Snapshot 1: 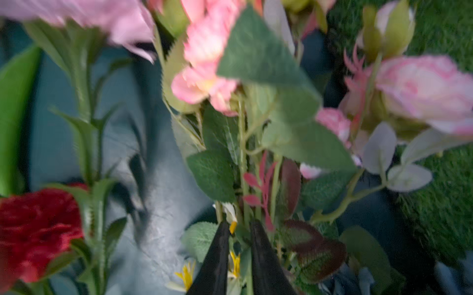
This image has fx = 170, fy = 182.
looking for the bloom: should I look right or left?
left
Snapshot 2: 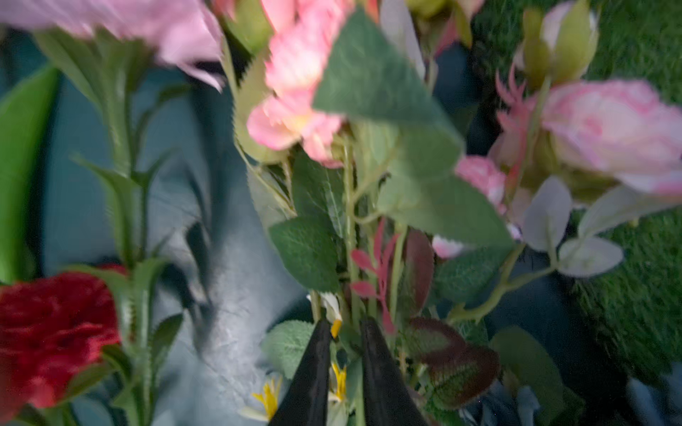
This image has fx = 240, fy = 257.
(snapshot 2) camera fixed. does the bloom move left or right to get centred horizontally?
right
